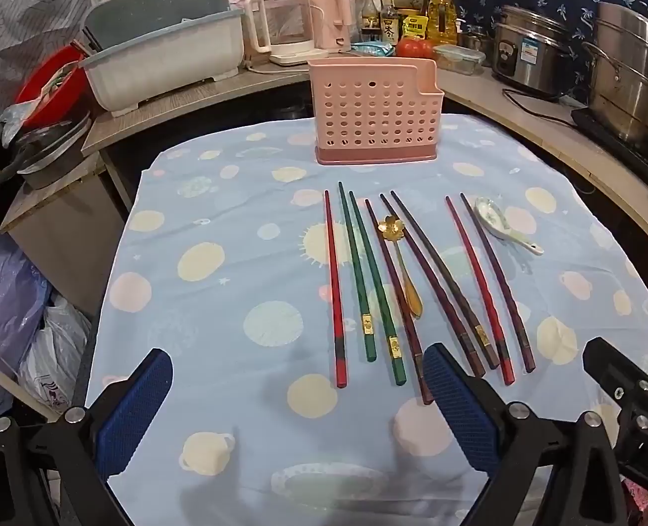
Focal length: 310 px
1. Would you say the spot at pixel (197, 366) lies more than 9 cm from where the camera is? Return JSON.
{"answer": true}
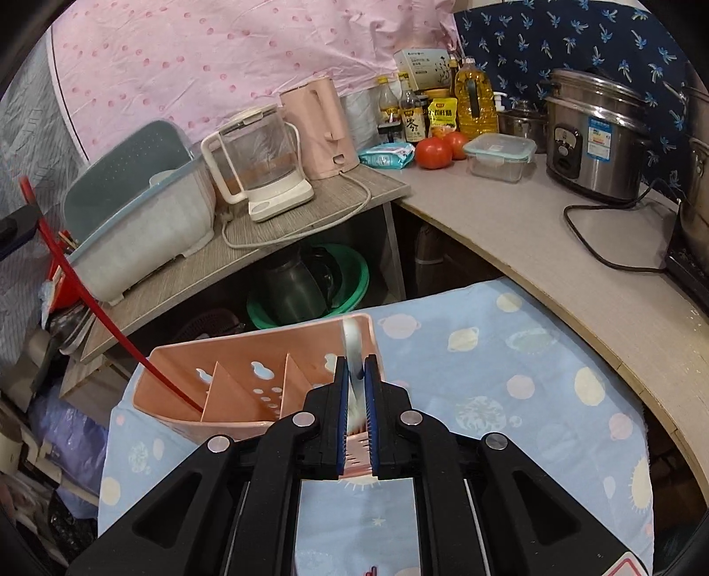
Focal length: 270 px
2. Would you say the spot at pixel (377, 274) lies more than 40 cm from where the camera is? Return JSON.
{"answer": true}
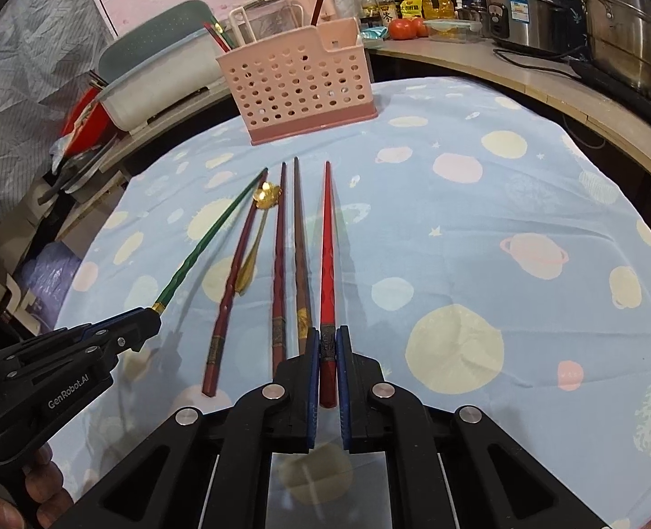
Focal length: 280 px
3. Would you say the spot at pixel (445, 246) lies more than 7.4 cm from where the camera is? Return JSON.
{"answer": true}
